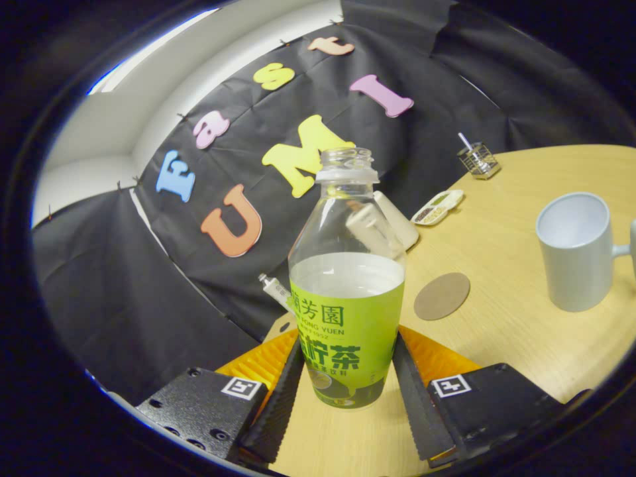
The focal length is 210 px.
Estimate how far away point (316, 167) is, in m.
0.781
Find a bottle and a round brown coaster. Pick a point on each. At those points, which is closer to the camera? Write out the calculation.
Bottle: pixel (348, 252), depth ≈ 8.8 cm
Round brown coaster: pixel (442, 295), depth ≈ 29.1 cm
Compare the depths: 8.8 < 29.1
Closer to the camera: bottle
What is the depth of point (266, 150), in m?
0.778
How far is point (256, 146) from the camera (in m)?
0.774
